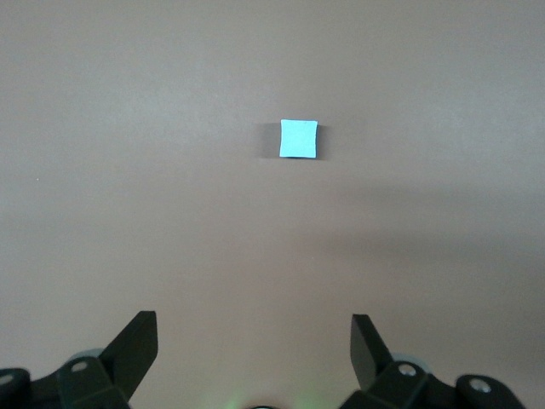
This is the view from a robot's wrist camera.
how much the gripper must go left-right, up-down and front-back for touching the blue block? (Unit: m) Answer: Right: 0.048 m; up: 0.135 m; forward: 0.388 m.
